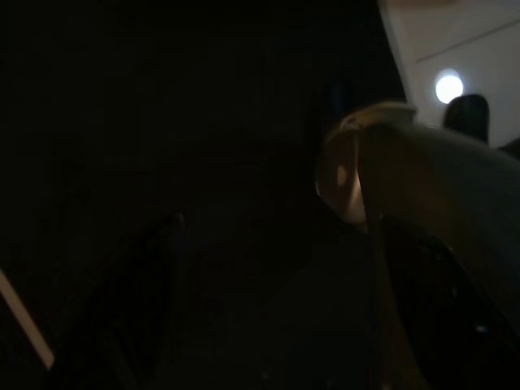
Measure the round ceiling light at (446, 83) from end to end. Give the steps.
Actual size ≈ 5.1 cm
Endpoints: (441, 72), (454, 98)
Size in pixels = √((454 − 441)² + (98 − 72)²) = 29 px
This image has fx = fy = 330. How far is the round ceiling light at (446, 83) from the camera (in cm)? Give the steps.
Distance from the camera = focal length × actual size / size in pixels = 330 × 5.1 / 29 = 58.0 cm
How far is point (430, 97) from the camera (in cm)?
58.7
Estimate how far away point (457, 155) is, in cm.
16.2
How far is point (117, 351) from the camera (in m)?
0.07
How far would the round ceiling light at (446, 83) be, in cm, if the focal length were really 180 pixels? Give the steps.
Distance from the camera = focal length × actual size / size in pixels = 180 × 5.1 / 29 = 31.7 cm
